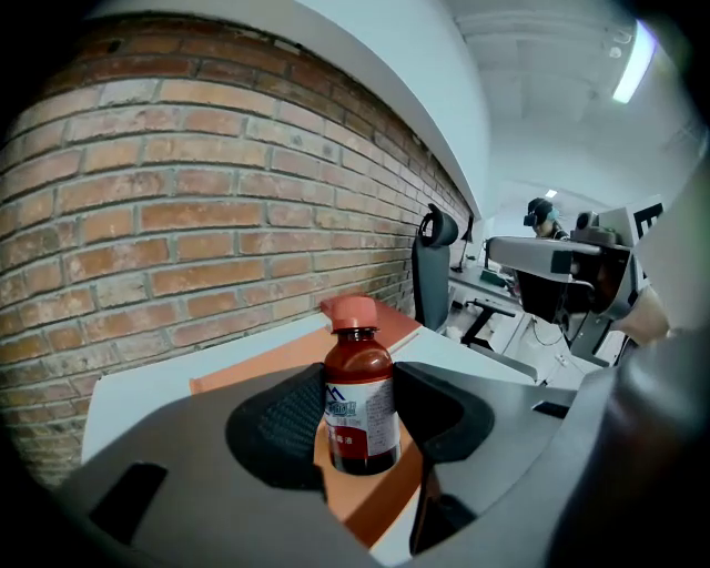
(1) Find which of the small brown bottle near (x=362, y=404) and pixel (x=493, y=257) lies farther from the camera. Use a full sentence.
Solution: Between the small brown bottle near (x=362, y=404) and pixel (x=493, y=257), the more distant from the lens is pixel (x=493, y=257).
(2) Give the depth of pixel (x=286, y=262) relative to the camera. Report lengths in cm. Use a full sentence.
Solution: Relative to the camera, pixel (x=286, y=262) sits at a depth of 37.2 centimeters.
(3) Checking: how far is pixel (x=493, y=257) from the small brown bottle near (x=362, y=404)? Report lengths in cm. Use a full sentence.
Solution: distance from pixel (x=493, y=257) to the small brown bottle near (x=362, y=404) is roughly 16.6 centimeters
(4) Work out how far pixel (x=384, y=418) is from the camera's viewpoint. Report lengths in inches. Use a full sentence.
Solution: In this image, the depth of pixel (x=384, y=418) is roughly 3.0 inches.
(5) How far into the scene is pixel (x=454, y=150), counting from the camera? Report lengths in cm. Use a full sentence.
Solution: Pixel (x=454, y=150) lies at roughly 55.6 centimeters from the camera.
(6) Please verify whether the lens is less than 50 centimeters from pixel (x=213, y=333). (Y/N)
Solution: Y
